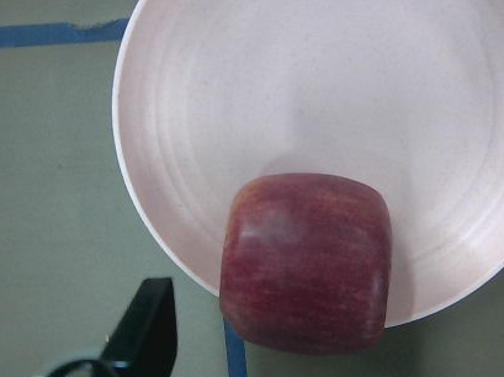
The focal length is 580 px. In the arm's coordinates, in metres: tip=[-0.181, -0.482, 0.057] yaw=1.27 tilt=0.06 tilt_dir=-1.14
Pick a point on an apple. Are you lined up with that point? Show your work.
Apple: at (308, 235)
Spot straight below the gripper: (341, 234)
Gap right in the picture ≈ -0.011 m
Gap up in the picture ≈ 0.000 m
Picture right, in the arm's axes = (cos(yaw), sin(yaw)) = (cos(1.27), sin(1.27)) = (0.296, 0.955)
Picture up, in the arm's axes = (-sin(yaw), cos(yaw)) = (-0.955, 0.296)
Move = gap right · picture right + gap up · picture up = -0.011 · (0.296, 0.955) + 0.000 · (-0.955, 0.296) = (-0.003, -0.011) m
New position = tip + move = (-0.181, -0.482) + (-0.003, -0.011) = (-0.184, -0.493) m
Length of the move = √((-0.003)² + (-0.011)²) = 0.011 m
Lined up (within 0.02 m)? 0.011 < 0.02, so yes
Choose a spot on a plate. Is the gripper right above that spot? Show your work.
Plate: at (346, 27)
Spot straight below the gripper: (341, 234)
Gap right in the picture ≈ 0.002 m
Gap up in the picture ≈ 0.069 m
Picture right, in the arm's axes = (cos(yaw), sin(yaw)) = (cos(1.27), sin(1.27)) = (0.296, 0.955)
Picture up, in the arm's axes = (-sin(yaw), cos(yaw)) = (-0.955, 0.296)
Move = gap right · picture right + gap up · picture up = 0.002 · (0.296, 0.955) + 0.069 · (-0.955, 0.296) = (-0.065, 0.022) m
New position = tip + move = (-0.181, -0.482) + (-0.065, 0.022) = (-0.246, -0.460) m
Length of the move = √((-0.065)² + 0.022²) = 0.069 m
Lined up (within 0.02 m)? 0.069 ≥ 0.02, so no
